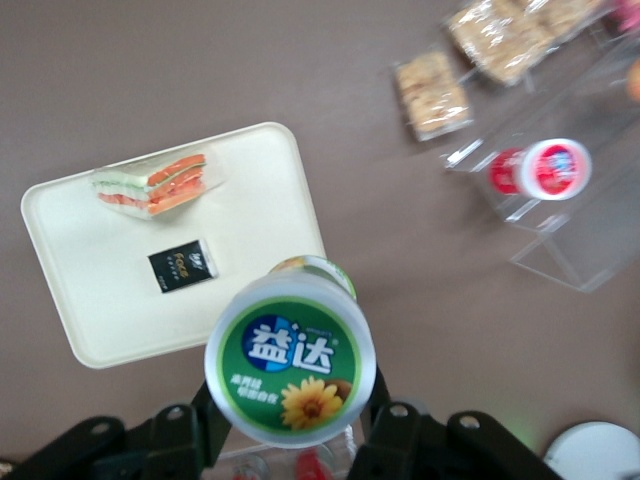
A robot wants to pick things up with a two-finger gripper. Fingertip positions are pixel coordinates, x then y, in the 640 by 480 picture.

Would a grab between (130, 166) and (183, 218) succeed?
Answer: No

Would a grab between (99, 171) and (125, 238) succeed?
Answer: No

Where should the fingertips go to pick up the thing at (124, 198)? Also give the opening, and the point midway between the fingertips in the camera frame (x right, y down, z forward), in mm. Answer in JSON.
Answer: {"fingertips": [[130, 162], [147, 225]], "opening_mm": 75, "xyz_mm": [-215, -54, 444]}

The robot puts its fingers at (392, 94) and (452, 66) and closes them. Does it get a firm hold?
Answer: Yes

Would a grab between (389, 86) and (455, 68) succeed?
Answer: Yes

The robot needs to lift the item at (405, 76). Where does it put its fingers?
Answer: [[395, 105], [461, 86]]

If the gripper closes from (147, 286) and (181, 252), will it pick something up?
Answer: No

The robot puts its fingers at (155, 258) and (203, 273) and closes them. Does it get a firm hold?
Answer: No

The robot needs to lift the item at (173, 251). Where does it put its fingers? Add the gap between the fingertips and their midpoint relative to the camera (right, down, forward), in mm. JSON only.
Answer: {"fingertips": [[177, 237], [196, 288]], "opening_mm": 74, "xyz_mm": [-188, 31, 525]}

